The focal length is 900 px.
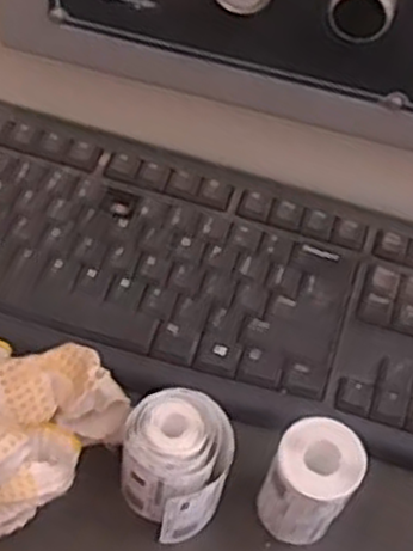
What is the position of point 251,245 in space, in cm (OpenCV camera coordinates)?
(2.6, -1.7, 52.3)

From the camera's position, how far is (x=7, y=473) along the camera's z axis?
15.32 inches

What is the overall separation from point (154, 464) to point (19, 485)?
0.201 ft

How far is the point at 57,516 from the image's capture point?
0.439 m

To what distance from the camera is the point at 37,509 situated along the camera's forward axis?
0.425 m

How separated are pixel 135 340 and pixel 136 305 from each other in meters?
0.022

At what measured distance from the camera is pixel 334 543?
0.452 metres

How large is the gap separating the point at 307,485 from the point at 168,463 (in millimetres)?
63

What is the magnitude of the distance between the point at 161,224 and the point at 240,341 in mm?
87

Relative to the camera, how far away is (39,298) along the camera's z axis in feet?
1.626

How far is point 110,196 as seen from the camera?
53.5 centimetres

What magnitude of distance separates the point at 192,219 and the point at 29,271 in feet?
0.326

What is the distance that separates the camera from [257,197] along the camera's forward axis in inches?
21.36

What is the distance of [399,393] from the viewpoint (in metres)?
0.480

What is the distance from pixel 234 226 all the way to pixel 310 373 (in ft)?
0.332

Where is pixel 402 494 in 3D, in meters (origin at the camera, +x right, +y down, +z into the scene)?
(0.103, 0.115, 0.471)

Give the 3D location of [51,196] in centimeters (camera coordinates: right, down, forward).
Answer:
(-9.1, -4.6, 53.1)

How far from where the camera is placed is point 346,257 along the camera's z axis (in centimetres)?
52.6
